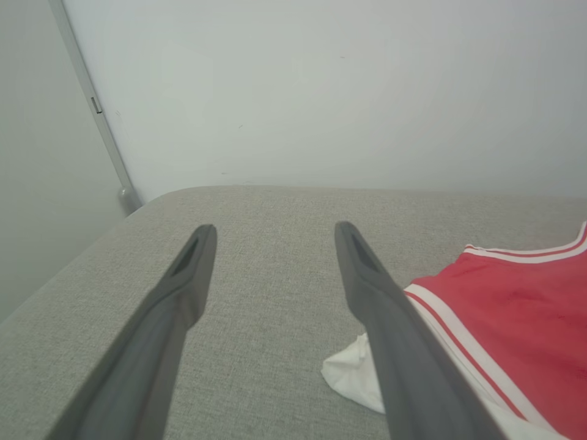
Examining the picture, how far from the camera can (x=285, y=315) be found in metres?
0.24

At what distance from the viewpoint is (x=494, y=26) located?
16.98 inches

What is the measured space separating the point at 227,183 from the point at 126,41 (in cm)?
34.8

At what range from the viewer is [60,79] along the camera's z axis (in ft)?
1.87

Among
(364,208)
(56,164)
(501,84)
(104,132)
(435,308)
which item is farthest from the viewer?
(104,132)

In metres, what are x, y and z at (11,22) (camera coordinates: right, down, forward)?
(-0.491, -0.343, 0.473)

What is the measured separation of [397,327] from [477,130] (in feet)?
1.87

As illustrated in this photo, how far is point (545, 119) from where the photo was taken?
48.1cm

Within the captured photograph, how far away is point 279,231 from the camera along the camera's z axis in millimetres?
342

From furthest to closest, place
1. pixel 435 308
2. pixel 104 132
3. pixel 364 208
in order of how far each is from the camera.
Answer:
1. pixel 104 132
2. pixel 364 208
3. pixel 435 308

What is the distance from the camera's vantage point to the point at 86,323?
256mm

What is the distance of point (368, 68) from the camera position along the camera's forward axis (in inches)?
19.83

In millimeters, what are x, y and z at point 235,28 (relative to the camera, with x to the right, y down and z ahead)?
(-103, -343, 517)

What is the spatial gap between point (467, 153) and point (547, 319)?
0.42m

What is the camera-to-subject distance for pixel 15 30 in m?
0.48

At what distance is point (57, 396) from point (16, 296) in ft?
1.53

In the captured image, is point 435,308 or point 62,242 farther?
point 62,242

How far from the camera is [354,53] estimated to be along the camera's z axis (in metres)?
0.50

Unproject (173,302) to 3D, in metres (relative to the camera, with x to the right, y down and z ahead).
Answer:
(-0.030, 0.021, 0.074)

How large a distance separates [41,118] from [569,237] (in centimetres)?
82.7

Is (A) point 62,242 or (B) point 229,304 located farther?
(A) point 62,242

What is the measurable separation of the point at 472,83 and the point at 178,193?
51.6 cm

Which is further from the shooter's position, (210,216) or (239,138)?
(239,138)
